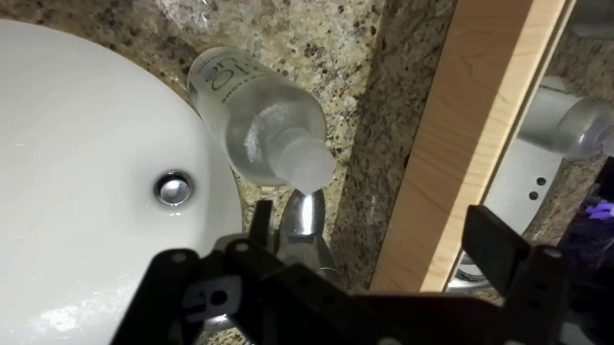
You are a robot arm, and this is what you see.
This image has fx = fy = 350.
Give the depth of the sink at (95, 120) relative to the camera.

Around 261 millimetres.

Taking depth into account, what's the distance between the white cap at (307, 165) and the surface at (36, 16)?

Around 197 millimetres.

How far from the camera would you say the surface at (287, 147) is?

Around 157 millimetres.

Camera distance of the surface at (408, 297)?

Around 96 millimetres.

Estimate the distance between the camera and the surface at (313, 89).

Around 316 millimetres.

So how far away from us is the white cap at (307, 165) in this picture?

Around 154 millimetres.

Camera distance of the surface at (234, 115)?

Around 177 millimetres.

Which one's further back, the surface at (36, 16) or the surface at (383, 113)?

The surface at (383, 113).

